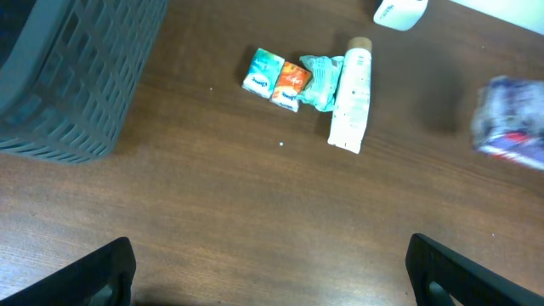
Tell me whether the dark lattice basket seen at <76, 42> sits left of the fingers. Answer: Yes.
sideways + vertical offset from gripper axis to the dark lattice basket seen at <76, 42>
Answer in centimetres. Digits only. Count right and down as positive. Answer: -16.1, -5.5
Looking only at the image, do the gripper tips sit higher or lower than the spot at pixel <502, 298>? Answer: Higher.
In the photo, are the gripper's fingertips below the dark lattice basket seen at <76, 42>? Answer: Yes.
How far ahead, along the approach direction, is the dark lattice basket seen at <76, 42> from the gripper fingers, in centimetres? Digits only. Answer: 17.0
